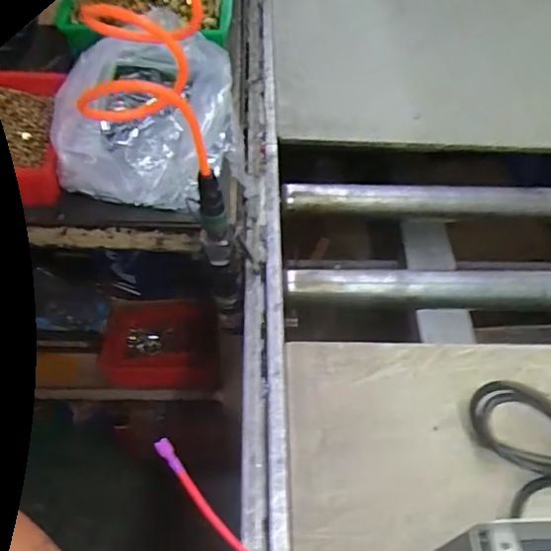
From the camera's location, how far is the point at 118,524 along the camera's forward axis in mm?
1165

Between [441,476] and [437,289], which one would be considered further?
[437,289]

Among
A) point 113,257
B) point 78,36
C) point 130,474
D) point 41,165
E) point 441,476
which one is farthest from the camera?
point 130,474

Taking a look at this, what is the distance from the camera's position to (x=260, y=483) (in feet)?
1.625

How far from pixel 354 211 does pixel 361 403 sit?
11.98 inches

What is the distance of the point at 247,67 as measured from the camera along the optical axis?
864 millimetres

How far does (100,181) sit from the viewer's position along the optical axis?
638 mm

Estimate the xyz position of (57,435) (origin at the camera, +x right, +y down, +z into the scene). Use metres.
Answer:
(-0.495, 0.365, 1.255)

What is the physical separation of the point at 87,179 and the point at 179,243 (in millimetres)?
129

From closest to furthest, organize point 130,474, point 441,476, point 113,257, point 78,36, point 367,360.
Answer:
point 441,476 < point 367,360 < point 78,36 < point 113,257 < point 130,474

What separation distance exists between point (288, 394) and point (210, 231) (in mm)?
180

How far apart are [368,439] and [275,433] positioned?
0.089m

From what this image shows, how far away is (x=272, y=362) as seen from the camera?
0.566 meters

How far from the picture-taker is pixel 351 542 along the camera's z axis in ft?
1.541

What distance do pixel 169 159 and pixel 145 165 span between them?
0.029 meters

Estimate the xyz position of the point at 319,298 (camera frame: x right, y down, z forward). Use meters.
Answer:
(0.052, 0.028, 0.656)

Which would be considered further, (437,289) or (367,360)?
(437,289)

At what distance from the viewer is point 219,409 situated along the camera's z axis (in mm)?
988

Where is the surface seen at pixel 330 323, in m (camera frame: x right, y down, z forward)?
(0.076, 0.066, 0.763)

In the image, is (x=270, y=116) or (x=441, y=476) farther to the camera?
(x=270, y=116)

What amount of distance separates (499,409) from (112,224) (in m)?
0.468

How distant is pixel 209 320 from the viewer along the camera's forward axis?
0.955 m

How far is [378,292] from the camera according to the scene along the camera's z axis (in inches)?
26.21
